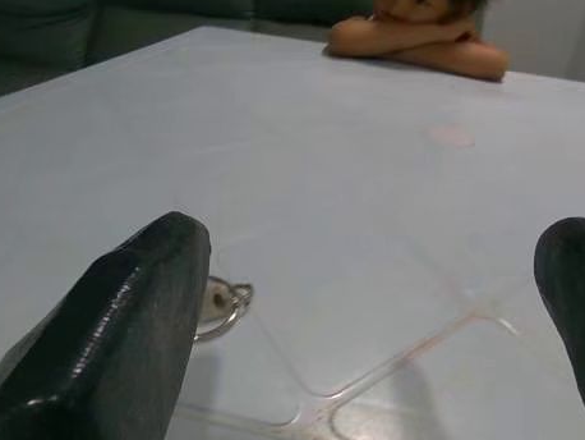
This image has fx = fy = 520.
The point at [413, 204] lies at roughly 0.349 m from the camera.
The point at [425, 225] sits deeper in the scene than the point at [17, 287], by 0.086 m.
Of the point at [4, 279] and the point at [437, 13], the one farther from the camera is the point at [437, 13].
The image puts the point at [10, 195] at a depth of 0.307 m.
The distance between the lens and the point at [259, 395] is 0.196 m.
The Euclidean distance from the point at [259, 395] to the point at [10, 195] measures 0.202 m.
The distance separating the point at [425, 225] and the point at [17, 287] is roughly 0.224 m.
